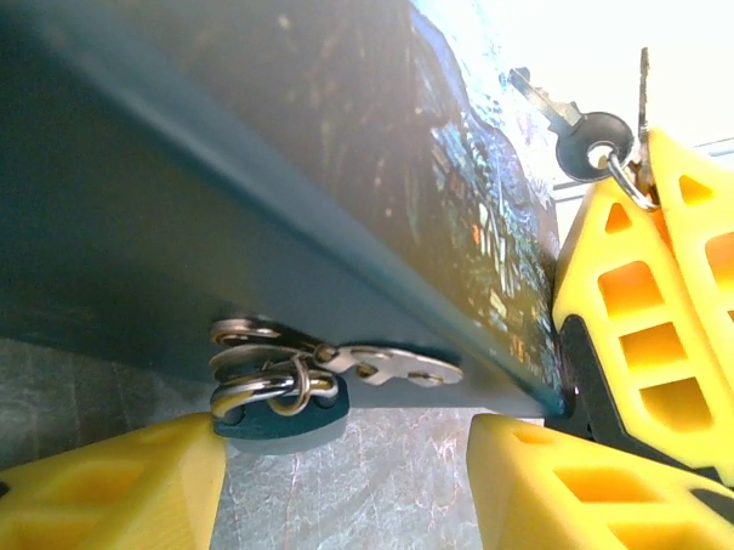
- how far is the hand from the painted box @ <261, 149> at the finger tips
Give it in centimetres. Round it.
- around 7 centimetres
